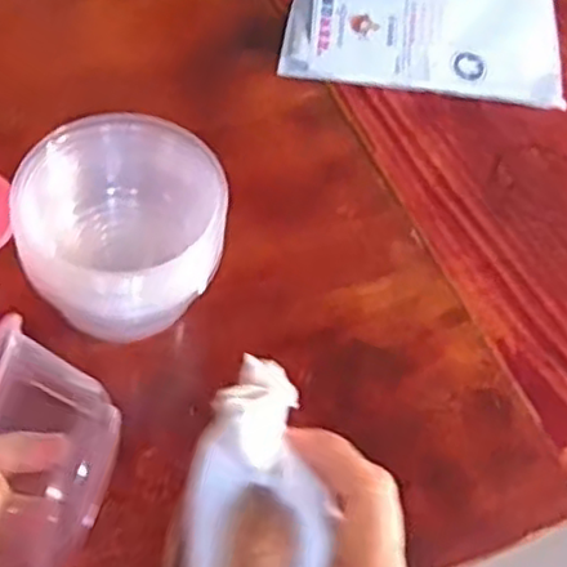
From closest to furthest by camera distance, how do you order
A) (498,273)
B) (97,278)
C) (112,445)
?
1. (112,445)
2. (97,278)
3. (498,273)

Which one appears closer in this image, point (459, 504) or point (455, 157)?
point (459, 504)

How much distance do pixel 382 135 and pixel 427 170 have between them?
0.143 feet

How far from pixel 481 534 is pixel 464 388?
86 mm

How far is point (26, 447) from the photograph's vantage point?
34.0 cm

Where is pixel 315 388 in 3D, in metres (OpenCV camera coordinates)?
(0.018, 0.061, 0.504)

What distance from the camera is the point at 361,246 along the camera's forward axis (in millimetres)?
564

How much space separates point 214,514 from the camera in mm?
332

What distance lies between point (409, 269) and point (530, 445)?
0.424 feet

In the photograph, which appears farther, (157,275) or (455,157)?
(455,157)

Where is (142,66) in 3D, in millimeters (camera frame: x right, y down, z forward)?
(-112, -172, 632)

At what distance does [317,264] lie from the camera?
1.808 ft

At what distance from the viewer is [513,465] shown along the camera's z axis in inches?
19.52

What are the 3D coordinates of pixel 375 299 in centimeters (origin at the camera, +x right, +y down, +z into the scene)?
(5.9, 0.9, 54.3)

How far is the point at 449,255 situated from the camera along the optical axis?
57.1 centimetres

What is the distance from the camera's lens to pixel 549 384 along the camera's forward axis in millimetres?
533

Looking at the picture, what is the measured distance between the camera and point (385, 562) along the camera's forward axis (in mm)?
301

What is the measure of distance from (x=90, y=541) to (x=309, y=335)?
6.83 inches

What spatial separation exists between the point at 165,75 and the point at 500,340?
0.316 m

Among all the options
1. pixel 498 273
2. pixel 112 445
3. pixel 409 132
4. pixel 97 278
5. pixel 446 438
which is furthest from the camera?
pixel 409 132

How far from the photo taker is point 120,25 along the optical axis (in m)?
0.656

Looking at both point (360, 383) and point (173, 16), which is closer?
point (360, 383)

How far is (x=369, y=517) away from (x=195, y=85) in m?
0.408
